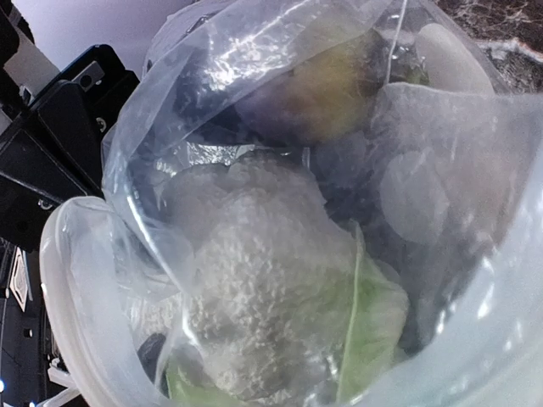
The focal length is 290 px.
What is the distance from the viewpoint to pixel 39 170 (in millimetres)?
77

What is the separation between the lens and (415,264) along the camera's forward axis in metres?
0.07

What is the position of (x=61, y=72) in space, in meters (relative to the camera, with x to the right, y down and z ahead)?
(-0.097, -0.063, 0.106)

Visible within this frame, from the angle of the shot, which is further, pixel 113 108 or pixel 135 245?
pixel 113 108

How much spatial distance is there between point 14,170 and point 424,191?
13.4 centimetres

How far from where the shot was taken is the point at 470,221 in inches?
2.43

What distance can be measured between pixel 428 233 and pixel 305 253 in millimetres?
36

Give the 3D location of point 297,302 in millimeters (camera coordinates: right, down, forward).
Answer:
(8, 22, 63)

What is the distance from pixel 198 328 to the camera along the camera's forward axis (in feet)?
0.21

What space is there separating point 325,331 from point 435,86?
74 mm

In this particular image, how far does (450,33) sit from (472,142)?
0.120 feet

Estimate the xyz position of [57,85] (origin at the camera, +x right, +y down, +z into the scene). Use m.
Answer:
(-0.090, -0.052, 0.097)

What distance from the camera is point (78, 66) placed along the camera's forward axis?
0.359ft

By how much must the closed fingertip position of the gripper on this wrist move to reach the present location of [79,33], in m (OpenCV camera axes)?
(-0.346, -0.373, 0.311)

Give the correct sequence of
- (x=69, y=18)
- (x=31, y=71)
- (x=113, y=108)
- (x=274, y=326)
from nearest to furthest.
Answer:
(x=274, y=326) < (x=31, y=71) < (x=113, y=108) < (x=69, y=18)

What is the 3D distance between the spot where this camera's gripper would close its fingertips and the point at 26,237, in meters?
0.12

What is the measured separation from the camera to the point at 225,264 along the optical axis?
0.215ft

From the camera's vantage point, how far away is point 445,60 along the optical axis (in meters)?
0.07

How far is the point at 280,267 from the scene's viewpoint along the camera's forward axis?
64 millimetres

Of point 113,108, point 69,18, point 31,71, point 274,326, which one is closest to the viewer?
point 274,326

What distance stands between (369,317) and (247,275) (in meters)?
0.03

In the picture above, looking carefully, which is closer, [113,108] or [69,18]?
[113,108]

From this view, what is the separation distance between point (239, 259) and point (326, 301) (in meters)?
0.02

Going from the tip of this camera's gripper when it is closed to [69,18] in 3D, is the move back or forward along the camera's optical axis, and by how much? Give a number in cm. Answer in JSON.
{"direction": "forward", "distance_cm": 28.1}

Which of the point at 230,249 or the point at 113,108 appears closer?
the point at 230,249

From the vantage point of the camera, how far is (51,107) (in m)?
0.09

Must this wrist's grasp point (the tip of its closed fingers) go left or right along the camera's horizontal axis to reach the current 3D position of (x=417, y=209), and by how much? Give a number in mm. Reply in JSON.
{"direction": "right", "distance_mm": 43}
